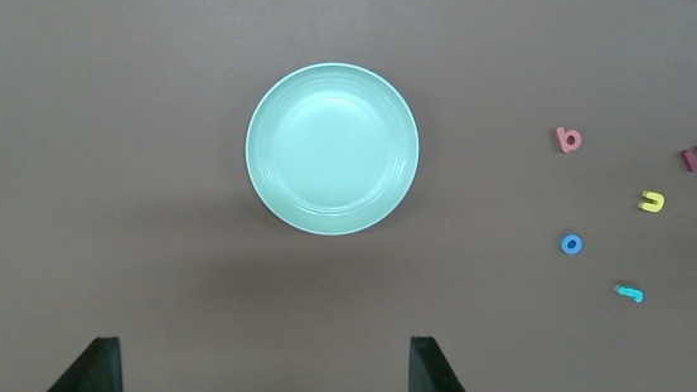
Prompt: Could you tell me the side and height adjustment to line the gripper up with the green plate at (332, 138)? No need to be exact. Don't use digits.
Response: right five centimetres, then up six centimetres

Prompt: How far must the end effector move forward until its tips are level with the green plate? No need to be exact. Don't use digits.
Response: forty-two centimetres

